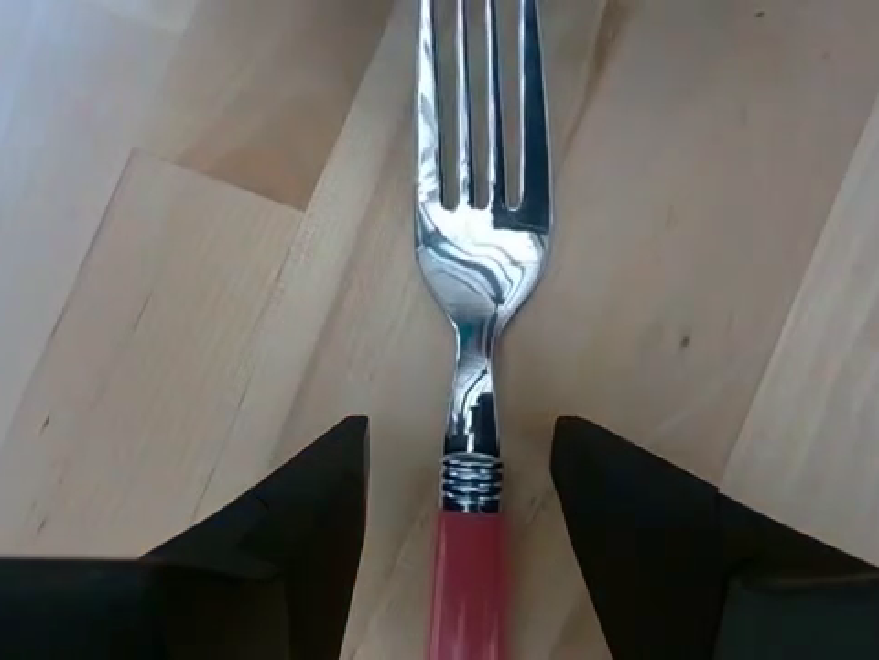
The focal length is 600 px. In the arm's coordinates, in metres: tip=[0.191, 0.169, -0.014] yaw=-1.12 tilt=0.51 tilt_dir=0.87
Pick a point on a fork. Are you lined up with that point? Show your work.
Fork: pixel (484, 275)
Going straight down, the gripper lands at: (461, 439)
Offset right in the image ≈ 0.007 m
Offset up in the image ≈ 0.028 m
Image right, in the arm's axes = (cos(yaw), sin(yaw)) = (cos(-1.12), sin(-1.12)) = (0.436, -0.900)
Image up, in the arm's axes = (-sin(yaw), cos(yaw)) = (0.900, 0.436)
Move = offset right · image right + offset up · image up = 0.007 · (0.436, -0.900) + 0.028 · (0.900, 0.436) = (0.028, 0.006) m
New position = tip + move = (0.191, 0.169) + (0.028, 0.006) = (0.219, 0.175) m
Distance to move = √(0.028² + 0.006²) = 0.029 m
Lined up (within 0.02 m)? 0.029 ≥ 0.02, so no
